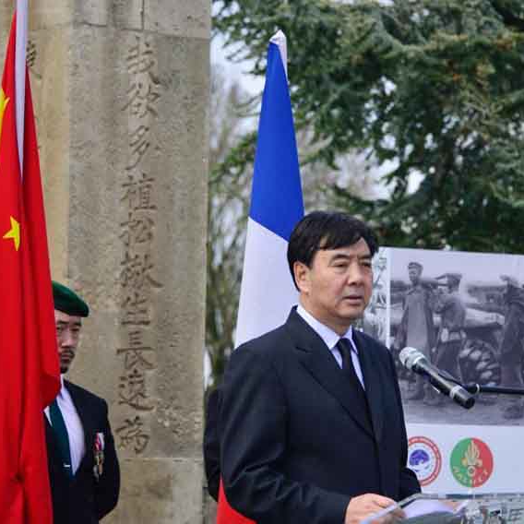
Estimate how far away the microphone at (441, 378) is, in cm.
378.7
